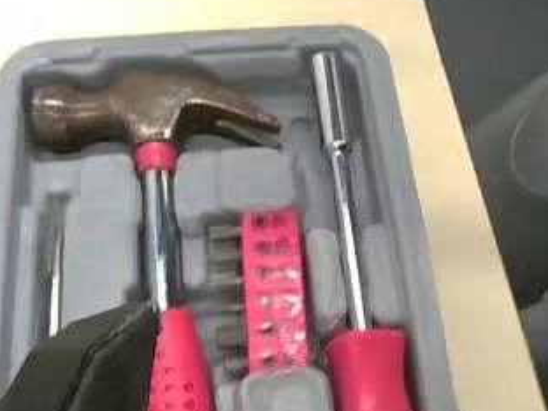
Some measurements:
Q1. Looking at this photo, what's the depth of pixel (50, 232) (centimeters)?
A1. 19.6 cm.

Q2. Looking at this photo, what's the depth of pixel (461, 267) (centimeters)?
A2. 20.4 cm.

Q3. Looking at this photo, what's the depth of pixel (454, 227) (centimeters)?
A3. 21.0 cm.

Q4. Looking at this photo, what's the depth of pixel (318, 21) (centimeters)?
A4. 24.8 cm.

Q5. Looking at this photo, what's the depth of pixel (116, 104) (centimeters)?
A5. 21.5 cm.

